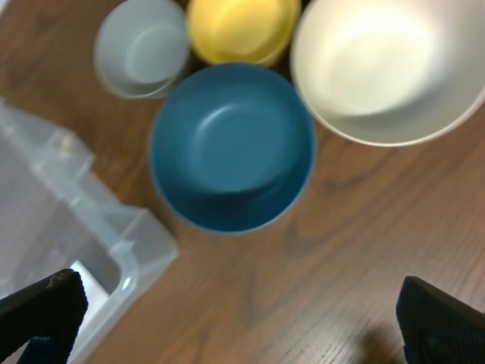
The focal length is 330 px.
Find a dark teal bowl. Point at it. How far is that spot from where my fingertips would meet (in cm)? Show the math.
Where the fingertips would meet: pixel (235, 301), depth ≈ 9.5 cm
Dark teal bowl: pixel (233, 147), depth ≈ 38.3 cm
Forward = object depth - fingertip depth = 38.3 - 9.5 = 28.8 cm
Right of the fingertips ≈ -0.3 cm
Down from the fingertips ≈ -7.4 cm
Distance = sqrt(forward^2 + right^2 + down^2) = sqrt(28.8^2 + (-0.3)^2 + (-7.4)^2) = 29.7 cm
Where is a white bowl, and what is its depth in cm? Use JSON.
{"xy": [397, 60], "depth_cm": 34.1}
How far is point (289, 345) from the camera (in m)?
0.356
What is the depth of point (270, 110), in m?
0.368
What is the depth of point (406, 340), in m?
0.091
